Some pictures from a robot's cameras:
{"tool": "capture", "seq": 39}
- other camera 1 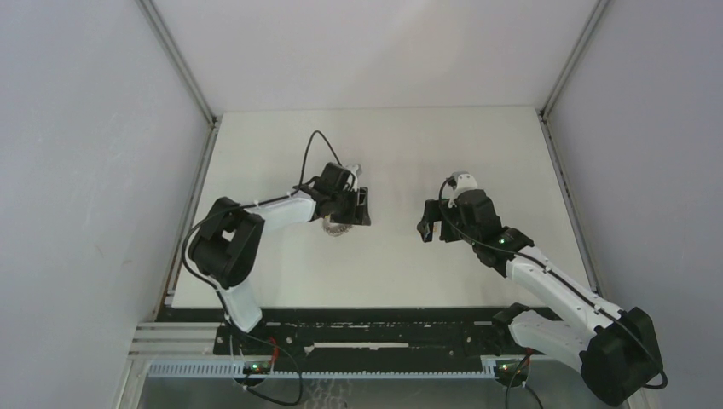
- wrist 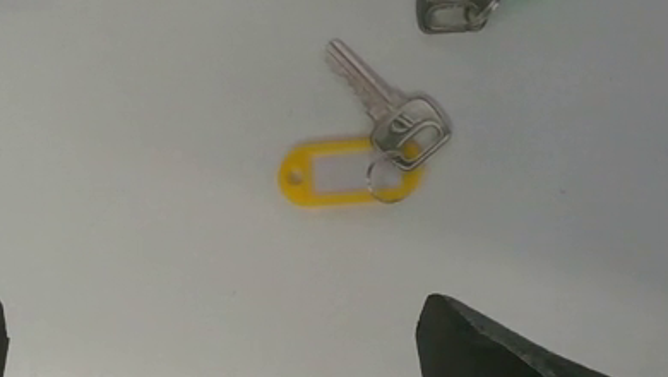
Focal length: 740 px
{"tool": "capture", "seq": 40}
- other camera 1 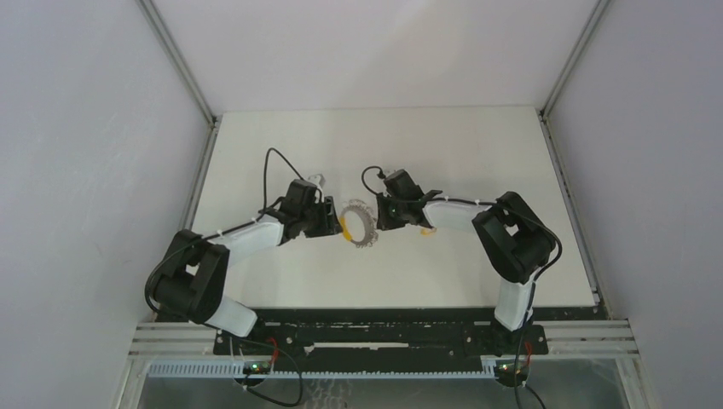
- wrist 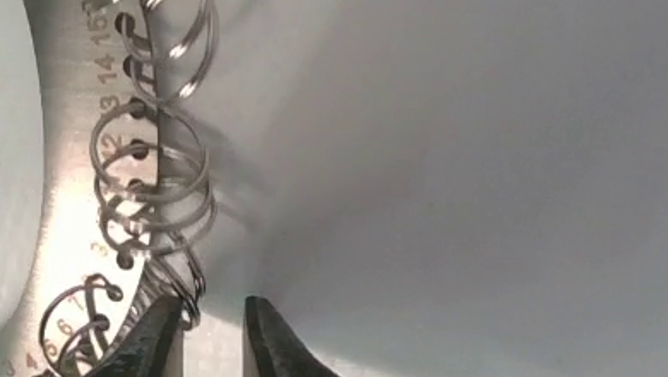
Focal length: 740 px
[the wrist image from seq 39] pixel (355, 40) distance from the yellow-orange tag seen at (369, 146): 4 cm.
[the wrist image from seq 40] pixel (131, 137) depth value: 15 cm.
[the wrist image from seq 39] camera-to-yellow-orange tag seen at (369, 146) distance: 26 cm.
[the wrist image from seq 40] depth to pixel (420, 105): 14 cm.
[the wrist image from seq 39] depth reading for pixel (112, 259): 27 cm.
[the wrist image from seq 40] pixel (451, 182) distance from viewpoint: 14 cm.
